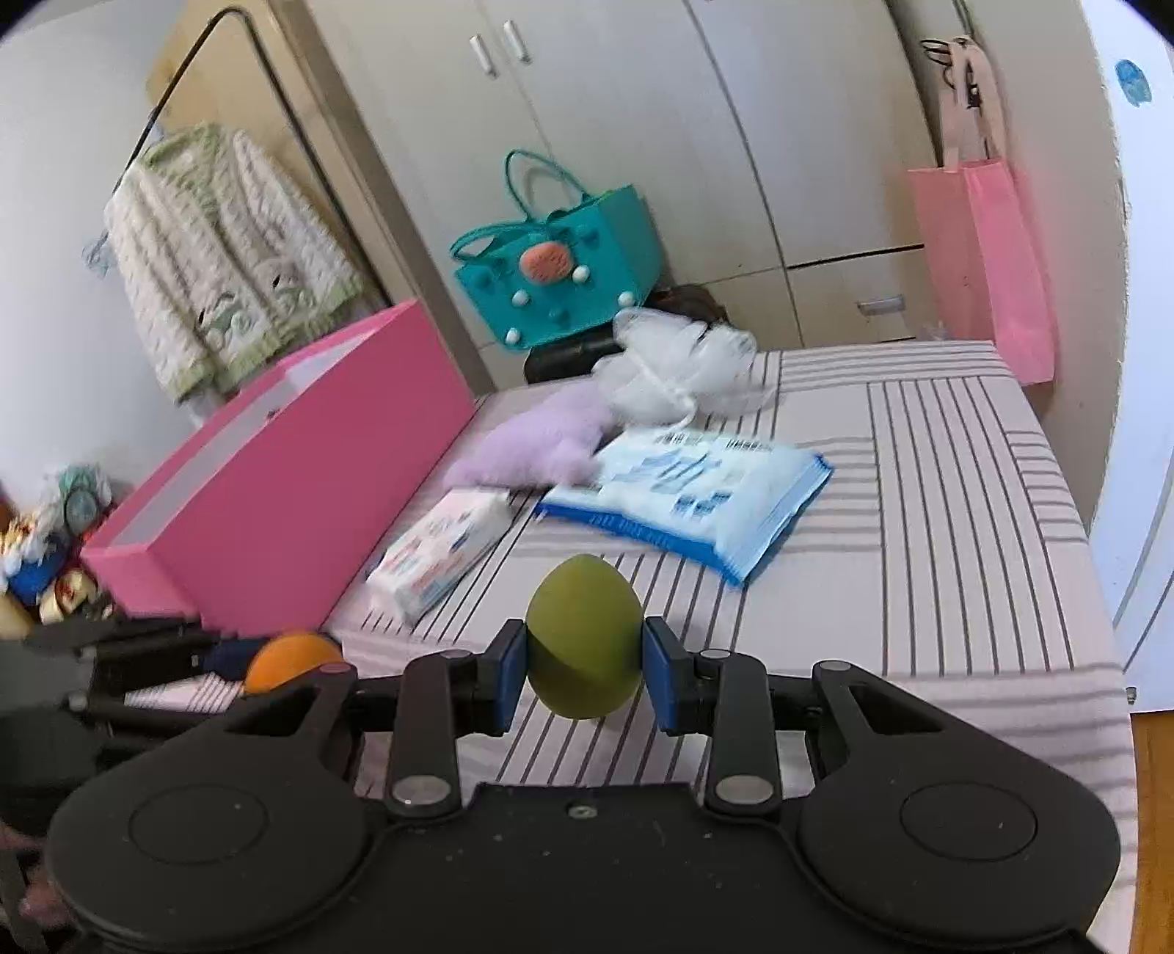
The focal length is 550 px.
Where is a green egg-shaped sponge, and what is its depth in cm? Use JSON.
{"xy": [585, 617], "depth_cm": 13.7}
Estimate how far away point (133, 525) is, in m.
0.336
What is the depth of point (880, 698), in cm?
7.6
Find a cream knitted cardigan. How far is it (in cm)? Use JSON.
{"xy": [234, 273], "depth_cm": 96.7}
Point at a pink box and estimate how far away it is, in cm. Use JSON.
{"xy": [258, 521], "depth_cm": 26.3}
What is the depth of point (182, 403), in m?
0.959
